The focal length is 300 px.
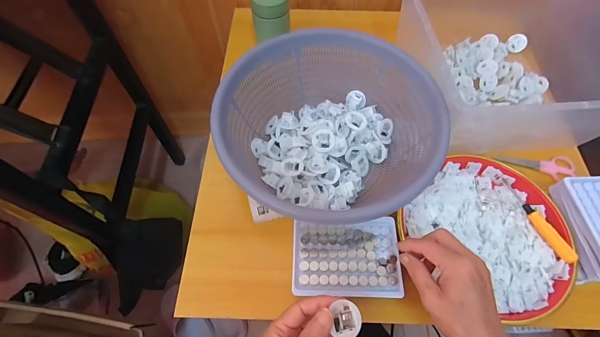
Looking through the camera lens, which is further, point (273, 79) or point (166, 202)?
point (166, 202)

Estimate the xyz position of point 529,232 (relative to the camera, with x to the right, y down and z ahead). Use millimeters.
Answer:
(301, 84, 395)

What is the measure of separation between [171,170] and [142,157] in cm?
10.3

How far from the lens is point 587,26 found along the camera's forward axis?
0.474 meters

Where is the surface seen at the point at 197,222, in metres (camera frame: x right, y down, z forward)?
(-0.141, 0.075, 0.414)

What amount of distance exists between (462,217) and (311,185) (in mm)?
209

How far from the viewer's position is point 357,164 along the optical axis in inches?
17.32

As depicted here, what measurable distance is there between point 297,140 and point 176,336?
640 mm

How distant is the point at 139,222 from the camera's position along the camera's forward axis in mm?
644

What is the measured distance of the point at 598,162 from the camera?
110.4 cm

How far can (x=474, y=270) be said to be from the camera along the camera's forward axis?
277 mm

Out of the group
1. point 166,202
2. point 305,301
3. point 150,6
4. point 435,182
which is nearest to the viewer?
point 305,301

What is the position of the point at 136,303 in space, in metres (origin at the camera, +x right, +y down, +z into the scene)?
(-0.360, 0.298, 0.662)

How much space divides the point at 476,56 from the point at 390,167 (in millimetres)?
294

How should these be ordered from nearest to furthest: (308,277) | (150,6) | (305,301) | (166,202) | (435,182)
(305,301), (308,277), (435,182), (150,6), (166,202)

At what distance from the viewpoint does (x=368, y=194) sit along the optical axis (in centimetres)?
43.3

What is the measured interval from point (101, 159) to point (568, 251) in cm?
119.7

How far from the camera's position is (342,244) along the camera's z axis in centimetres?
37.3

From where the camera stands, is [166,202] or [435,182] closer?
[435,182]

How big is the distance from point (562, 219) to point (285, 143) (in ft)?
1.284

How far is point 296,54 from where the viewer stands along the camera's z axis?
0.463 m

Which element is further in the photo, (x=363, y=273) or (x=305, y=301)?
(x=363, y=273)

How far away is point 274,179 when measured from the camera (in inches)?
16.45
